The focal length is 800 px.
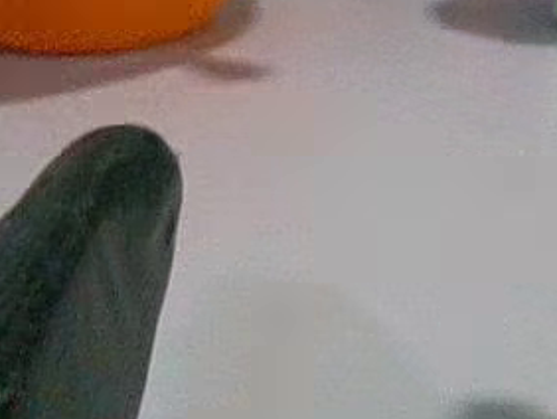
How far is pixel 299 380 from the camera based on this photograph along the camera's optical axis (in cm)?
13.2

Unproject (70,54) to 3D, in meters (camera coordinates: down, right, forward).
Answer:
(-0.055, -0.073, 0.285)

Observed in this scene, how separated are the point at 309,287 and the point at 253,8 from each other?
212mm

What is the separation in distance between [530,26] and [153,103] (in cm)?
16.1

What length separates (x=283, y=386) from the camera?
0.430 feet

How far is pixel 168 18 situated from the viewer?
0.917ft

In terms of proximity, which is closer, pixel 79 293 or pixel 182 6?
pixel 79 293

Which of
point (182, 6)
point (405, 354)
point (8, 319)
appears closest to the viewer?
point (8, 319)

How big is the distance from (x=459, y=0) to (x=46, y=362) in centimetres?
31.8

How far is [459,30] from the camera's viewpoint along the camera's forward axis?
1.007 ft

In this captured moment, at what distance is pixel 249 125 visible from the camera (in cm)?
22.7

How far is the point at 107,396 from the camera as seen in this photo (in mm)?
80

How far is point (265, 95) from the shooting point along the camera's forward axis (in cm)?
24.8

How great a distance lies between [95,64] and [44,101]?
3.6 cm

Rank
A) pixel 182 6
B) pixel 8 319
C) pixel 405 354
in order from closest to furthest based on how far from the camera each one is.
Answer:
pixel 8 319
pixel 405 354
pixel 182 6

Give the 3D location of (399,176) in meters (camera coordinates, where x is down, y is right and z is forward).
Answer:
(-0.008, 0.030, 0.195)

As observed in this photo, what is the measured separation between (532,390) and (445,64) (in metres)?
0.165

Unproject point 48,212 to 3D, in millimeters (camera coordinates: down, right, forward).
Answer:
(0, -21, 77)

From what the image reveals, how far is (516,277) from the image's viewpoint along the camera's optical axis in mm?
153

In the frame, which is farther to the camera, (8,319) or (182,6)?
(182,6)

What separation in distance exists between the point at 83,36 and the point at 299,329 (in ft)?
0.548

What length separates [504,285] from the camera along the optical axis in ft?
0.495
